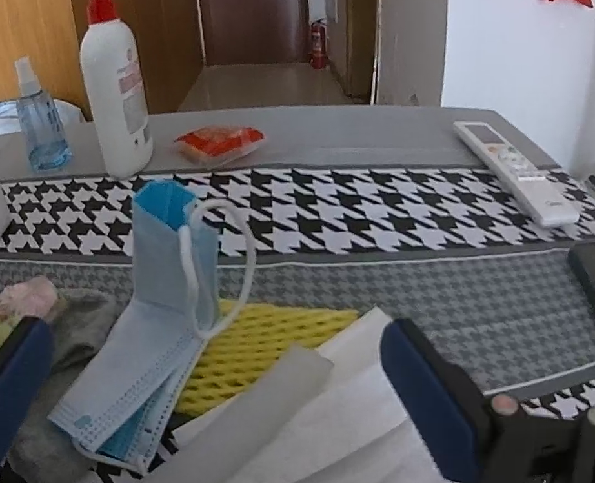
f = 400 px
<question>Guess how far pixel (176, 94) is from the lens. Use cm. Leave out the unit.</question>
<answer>248.7</answer>
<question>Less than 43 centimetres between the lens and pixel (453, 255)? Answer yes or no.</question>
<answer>yes</answer>
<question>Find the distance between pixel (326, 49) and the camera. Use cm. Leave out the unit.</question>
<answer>329.3</answer>
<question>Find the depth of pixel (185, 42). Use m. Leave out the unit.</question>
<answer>2.706</answer>
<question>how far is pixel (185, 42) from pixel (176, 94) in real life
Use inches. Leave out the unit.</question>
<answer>23.0</answer>
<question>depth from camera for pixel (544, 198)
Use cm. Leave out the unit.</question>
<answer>29.1</answer>
